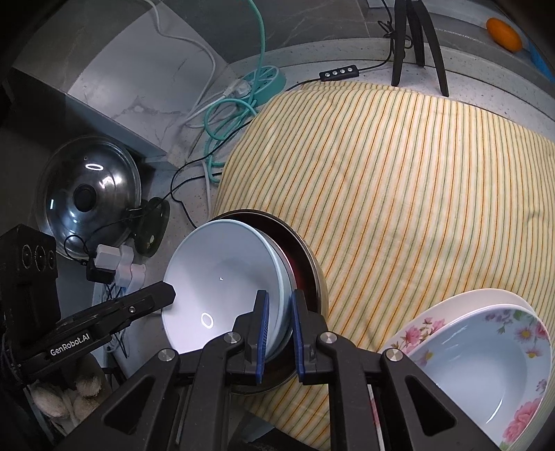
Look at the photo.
Query: Estimate the distance from the camera to the spot at (401, 330).
Result: ~127 millimeters
Query: Compare the spot at (255, 71) with the spot at (430, 338): which one is closer to the camera?
Result: the spot at (430, 338)
Query: quick check: the spot at (280, 336) or the spot at (238, 334) closer to cam?
Result: the spot at (238, 334)
Query: Is the camera more than 400 millimeters away from the spot at (203, 333)? Write 1 for yes and 0 for no.
Result: 0
Query: What's the depth to the spot at (179, 258)?
Result: ~162 millimeters
Query: What's the as-the-crow-flies distance from the spot at (179, 258) to the spot at (255, 71)?
Result: ~430 millimeters
